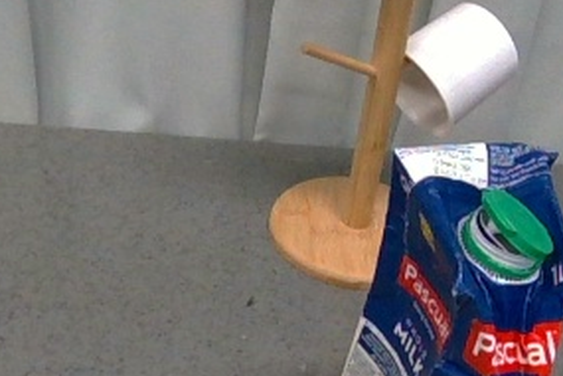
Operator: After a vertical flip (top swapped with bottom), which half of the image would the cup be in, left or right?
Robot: Right.
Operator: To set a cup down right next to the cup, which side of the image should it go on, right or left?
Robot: Right.
